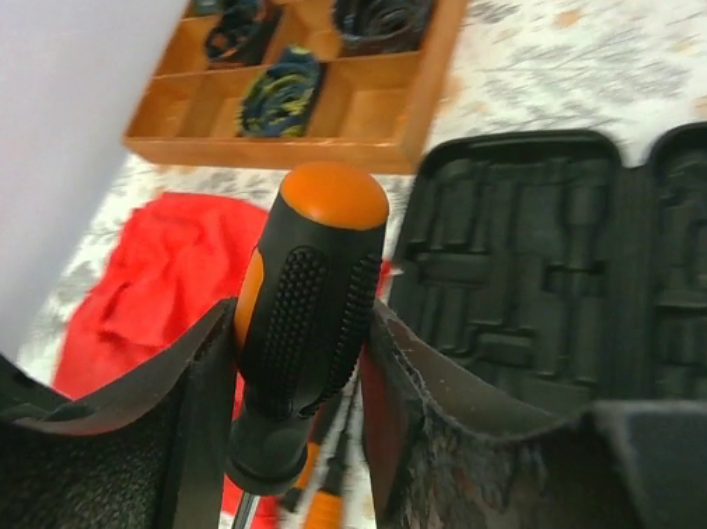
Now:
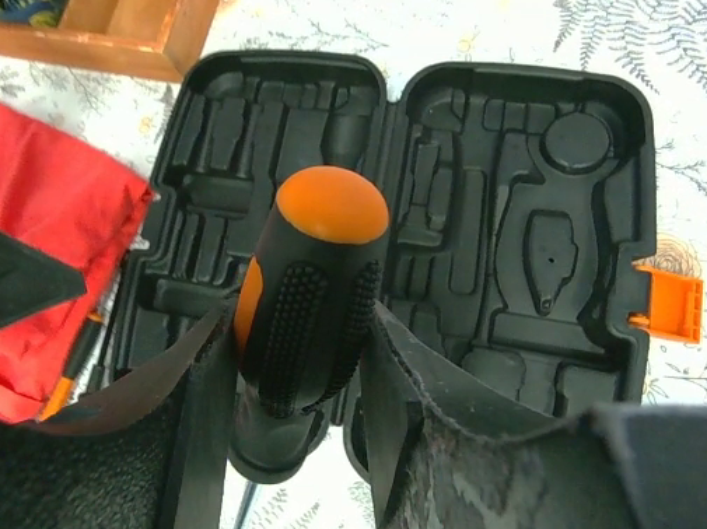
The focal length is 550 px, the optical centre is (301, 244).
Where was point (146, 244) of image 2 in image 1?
hidden
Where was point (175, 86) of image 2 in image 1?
[406, 177]
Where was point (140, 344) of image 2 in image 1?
hidden
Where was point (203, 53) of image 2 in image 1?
[431, 145]
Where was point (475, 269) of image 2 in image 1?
out of view
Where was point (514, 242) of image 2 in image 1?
out of view
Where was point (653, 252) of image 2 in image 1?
out of view
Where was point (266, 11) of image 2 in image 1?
[486, 105]
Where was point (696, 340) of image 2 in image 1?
out of view
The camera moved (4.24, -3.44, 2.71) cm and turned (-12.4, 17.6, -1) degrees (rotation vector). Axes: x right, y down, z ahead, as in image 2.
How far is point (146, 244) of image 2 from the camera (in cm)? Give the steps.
In image 1: hidden, so can't triangulate
Estimated depth: about 39.1 cm
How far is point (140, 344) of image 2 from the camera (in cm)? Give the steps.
In image 1: hidden, so can't triangulate
Estimated depth: about 34.8 cm
